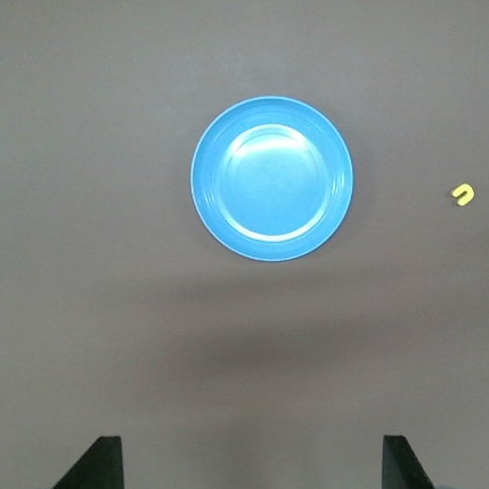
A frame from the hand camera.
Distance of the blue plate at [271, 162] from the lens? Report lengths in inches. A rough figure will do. 22 in
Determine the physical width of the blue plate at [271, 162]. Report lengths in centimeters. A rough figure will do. 20 cm
